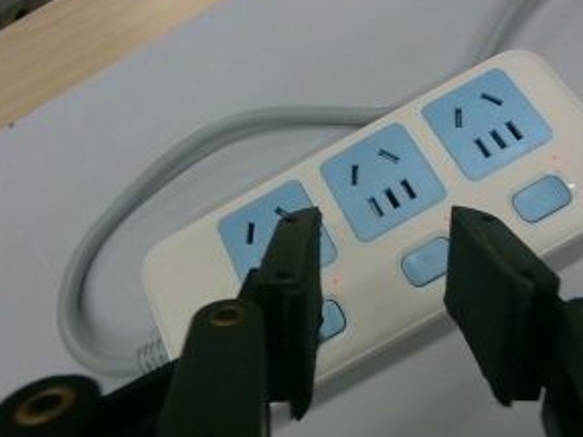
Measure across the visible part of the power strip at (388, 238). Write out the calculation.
True span: about 7.1 cm
Endpoints: (336, 142), (433, 318)
Span in pixels = sqrt((433 - 336)^2 + (318 - 142)^2) = 201 px
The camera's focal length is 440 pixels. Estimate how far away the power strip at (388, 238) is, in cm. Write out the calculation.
Depth = focal length * true span / span in pixels = 440 * 7.1 / 201 = 15.5 cm
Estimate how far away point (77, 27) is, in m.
0.273
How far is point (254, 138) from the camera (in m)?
0.202
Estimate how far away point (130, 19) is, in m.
0.268
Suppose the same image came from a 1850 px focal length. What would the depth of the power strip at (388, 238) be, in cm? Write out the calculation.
Depth = focal length * true span / span in pixels = 1850 * 7.1 / 201 = 65.3 cm
